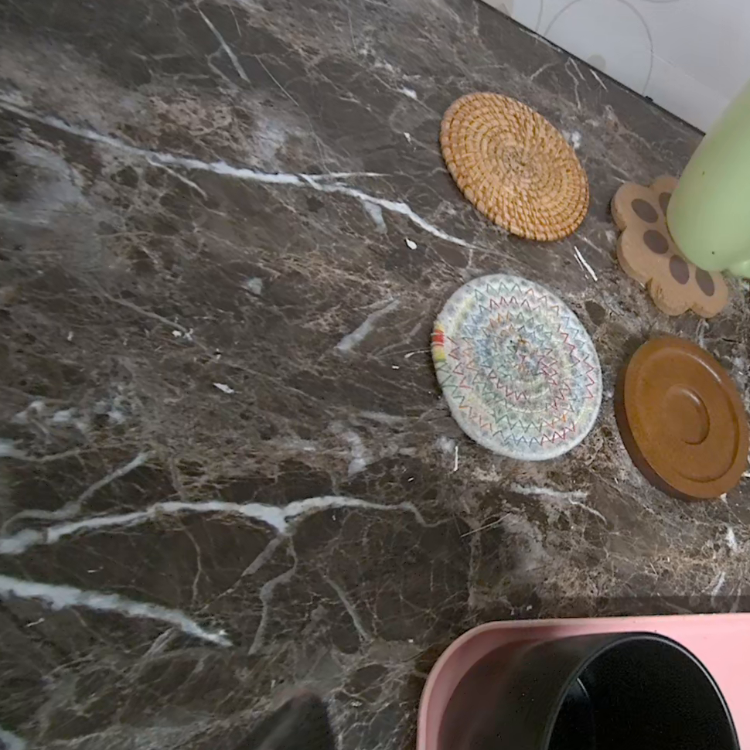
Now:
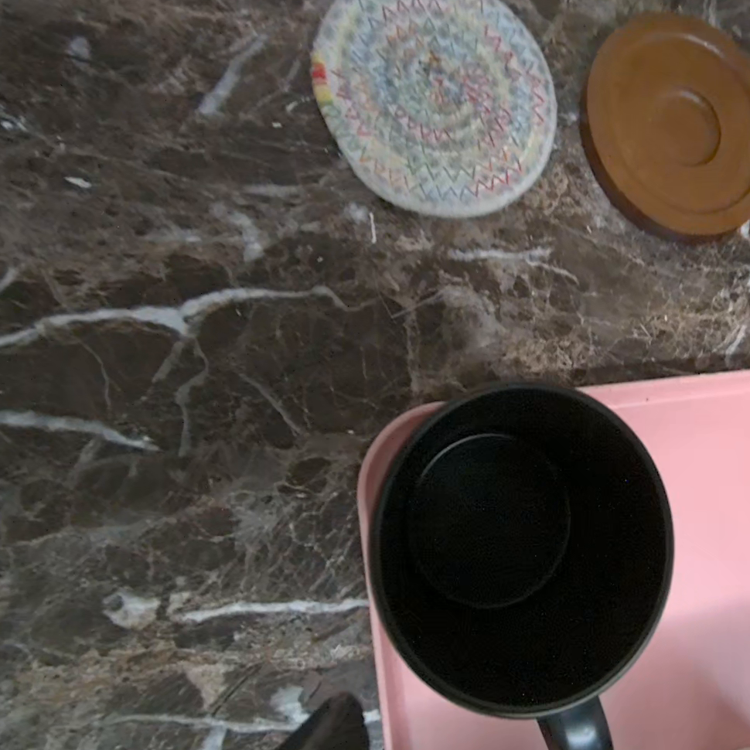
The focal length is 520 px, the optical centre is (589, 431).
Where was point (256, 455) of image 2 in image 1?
[321, 658]
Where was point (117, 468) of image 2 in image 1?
[185, 662]
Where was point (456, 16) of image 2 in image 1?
[539, 314]
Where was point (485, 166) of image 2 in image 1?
[549, 424]
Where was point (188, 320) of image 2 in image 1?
[288, 520]
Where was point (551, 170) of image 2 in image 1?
[593, 432]
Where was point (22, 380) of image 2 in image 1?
[117, 561]
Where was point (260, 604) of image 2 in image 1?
out of view
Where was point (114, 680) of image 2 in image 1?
out of view
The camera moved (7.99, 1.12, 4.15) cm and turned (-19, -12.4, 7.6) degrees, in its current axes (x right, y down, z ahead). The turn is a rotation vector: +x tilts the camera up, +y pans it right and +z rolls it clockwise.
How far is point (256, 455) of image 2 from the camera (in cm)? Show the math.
Same point in image 1: (321, 658)
Lens distortion: small, but non-square pixels can throw off triangulation
Depth ≈ 20.5 cm
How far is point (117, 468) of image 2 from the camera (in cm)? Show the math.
Same point in image 1: (185, 662)
Lens distortion: small, but non-square pixels can throw off triangulation
Depth ≈ 19.1 cm
